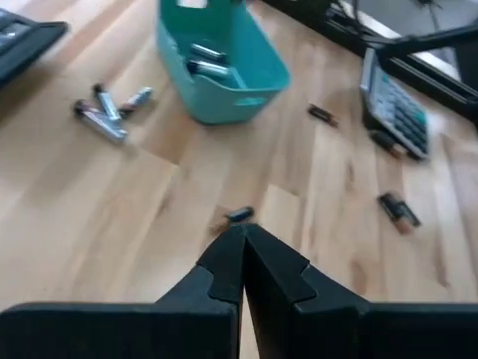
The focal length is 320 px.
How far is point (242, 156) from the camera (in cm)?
32.5
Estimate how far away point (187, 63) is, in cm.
35.5
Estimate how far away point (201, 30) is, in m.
0.382
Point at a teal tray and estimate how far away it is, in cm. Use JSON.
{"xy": [219, 26], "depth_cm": 38.2}
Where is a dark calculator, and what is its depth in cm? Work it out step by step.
Pixel: (394, 115)
Edge pixels: (361, 78), (427, 156)
Size in pixels = sqrt((427 - 361)**2 + (156 - 78)**2) = 102 px
Real size ~ 13.9 cm
Depth = focal length * real size / size in pixels = 320 * 13.9 / 102 = 43.6 cm
